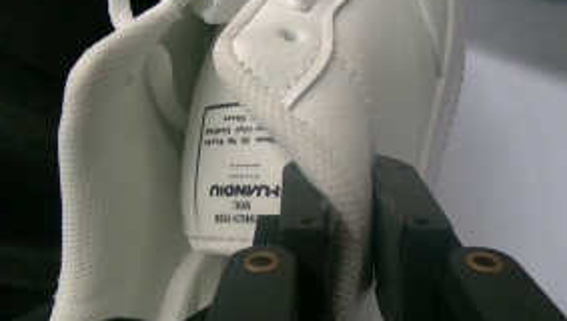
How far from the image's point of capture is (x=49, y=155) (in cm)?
127.6

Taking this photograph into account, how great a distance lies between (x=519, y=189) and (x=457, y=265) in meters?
0.204

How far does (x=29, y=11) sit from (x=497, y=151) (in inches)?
46.58

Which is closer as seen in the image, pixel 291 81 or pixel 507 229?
pixel 291 81

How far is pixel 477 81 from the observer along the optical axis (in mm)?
283

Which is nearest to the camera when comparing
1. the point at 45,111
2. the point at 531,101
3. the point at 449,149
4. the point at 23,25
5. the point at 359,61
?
the point at 359,61

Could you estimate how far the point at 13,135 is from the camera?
1206mm

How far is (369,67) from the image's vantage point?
0.117 meters

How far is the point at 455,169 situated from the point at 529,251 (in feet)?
0.224

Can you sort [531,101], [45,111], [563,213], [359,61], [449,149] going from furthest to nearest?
[45,111] → [449,149] → [531,101] → [563,213] → [359,61]

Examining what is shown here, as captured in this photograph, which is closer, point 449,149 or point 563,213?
point 563,213

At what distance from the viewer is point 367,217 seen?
0.090 m

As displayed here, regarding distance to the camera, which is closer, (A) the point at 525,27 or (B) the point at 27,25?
(A) the point at 525,27

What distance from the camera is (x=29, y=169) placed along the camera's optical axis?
4.176 feet

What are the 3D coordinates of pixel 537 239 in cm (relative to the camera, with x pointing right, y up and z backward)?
(13.7, -4.3, -22.5)

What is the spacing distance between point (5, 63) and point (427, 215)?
50.83 inches

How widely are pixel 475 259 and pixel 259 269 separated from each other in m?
0.035

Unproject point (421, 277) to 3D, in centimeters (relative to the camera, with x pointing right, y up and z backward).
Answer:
(2.4, -2.0, -7.4)

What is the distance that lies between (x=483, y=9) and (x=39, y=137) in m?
1.244

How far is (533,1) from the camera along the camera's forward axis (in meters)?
0.270

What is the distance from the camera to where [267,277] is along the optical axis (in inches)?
2.67

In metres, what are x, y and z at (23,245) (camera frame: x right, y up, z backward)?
(-0.805, -0.265, -1.387)

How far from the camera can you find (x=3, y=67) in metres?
1.122
